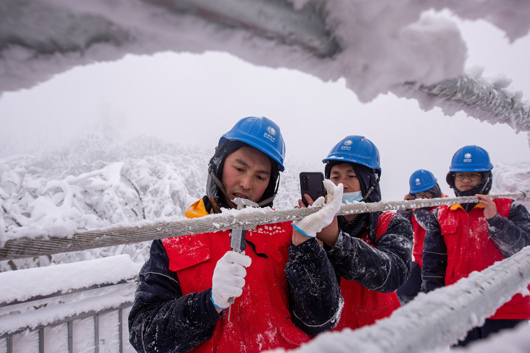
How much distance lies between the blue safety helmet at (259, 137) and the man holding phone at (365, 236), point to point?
about 66.7 cm
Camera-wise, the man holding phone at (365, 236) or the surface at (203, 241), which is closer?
the surface at (203, 241)
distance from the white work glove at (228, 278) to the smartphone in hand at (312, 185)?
about 50.8 cm
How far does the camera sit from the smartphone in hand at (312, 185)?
about 118.6 cm
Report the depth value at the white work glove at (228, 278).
about 90.7 cm
